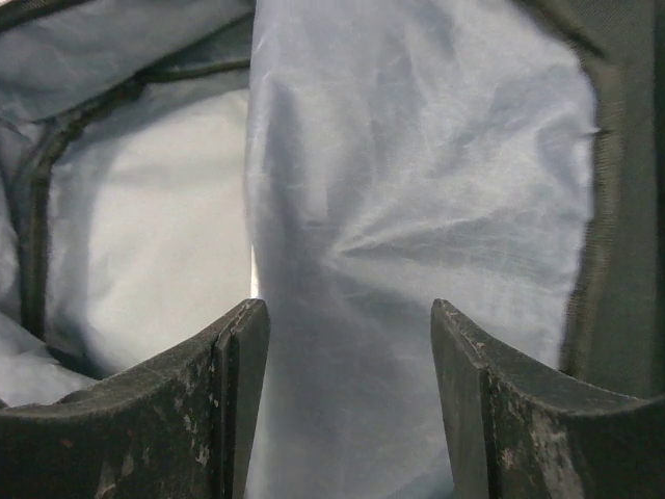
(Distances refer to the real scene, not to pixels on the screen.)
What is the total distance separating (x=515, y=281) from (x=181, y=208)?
8.51 inches

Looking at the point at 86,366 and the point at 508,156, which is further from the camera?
the point at 86,366

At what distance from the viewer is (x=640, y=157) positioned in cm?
20.1

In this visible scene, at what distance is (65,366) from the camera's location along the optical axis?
29.4 cm

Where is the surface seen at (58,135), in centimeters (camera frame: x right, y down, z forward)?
(-17.6, -7.3, 30.1)

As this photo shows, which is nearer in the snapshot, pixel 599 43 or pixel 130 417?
pixel 130 417

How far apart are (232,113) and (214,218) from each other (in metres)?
0.07

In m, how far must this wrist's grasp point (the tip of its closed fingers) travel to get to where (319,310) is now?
0.06

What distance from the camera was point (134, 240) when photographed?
30.7 centimetres

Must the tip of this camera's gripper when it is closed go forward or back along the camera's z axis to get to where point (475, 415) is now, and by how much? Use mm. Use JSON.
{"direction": "back", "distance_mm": 63}

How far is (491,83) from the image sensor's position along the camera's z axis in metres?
0.21

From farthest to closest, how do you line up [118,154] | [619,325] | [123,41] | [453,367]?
1. [118,154]
2. [123,41]
3. [619,325]
4. [453,367]

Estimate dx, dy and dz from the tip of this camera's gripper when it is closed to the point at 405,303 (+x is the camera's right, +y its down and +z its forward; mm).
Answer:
(28, 4, 53)

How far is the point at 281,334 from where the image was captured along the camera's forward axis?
19.8 centimetres

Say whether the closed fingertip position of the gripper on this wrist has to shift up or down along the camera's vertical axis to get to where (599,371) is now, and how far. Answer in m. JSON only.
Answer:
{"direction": "down", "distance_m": 0.034}

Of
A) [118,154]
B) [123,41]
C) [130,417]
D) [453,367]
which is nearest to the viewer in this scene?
[130,417]

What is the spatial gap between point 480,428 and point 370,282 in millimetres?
122

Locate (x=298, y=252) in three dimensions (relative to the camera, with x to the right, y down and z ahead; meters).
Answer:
(-0.015, 0.001, 0.201)

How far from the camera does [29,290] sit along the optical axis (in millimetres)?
291

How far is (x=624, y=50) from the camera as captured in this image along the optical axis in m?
0.20

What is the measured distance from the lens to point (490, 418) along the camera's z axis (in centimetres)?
7.6

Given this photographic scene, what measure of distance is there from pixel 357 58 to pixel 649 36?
0.465ft

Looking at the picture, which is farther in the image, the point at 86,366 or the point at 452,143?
the point at 86,366

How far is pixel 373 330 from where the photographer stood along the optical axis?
0.20 m

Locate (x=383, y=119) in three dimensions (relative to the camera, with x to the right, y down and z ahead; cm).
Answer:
(2.5, -6.1, 21.2)

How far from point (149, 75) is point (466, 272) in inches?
9.90

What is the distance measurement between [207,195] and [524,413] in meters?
0.27
